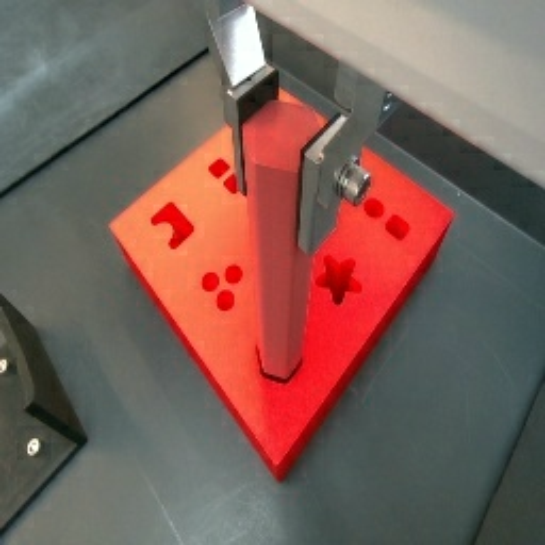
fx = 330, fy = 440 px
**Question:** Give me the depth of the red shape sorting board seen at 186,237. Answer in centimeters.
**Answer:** Approximately 33.5 centimeters.

